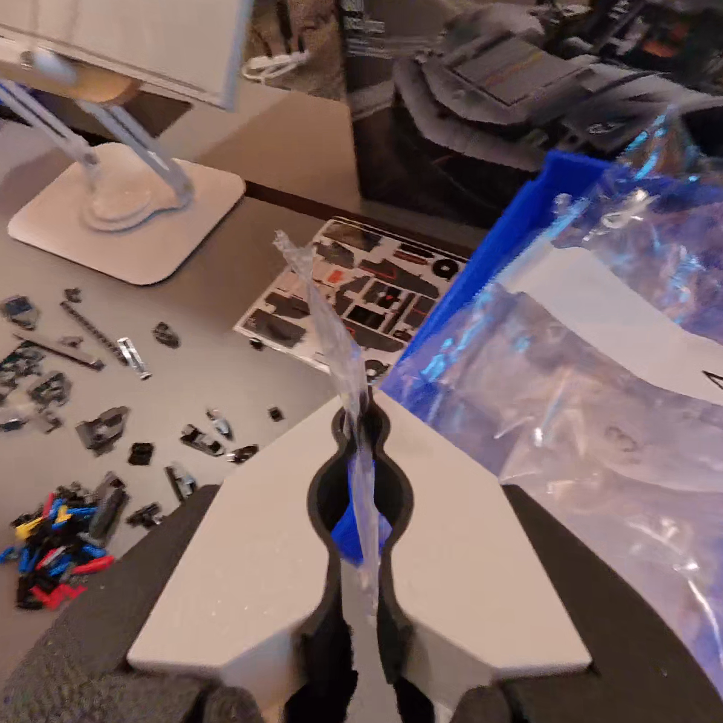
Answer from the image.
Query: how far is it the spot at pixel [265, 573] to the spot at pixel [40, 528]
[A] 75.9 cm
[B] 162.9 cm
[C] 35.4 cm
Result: C
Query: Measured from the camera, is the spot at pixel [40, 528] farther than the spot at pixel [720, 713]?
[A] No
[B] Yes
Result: B
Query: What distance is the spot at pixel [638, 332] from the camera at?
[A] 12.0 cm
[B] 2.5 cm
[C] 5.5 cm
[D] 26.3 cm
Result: D
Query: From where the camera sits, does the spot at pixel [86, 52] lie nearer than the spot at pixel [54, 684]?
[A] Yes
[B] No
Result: B
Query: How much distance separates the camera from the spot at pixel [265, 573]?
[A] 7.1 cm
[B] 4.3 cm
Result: A
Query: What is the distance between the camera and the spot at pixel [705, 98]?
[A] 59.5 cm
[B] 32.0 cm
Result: B
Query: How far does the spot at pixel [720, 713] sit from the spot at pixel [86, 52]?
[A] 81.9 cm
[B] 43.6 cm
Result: B
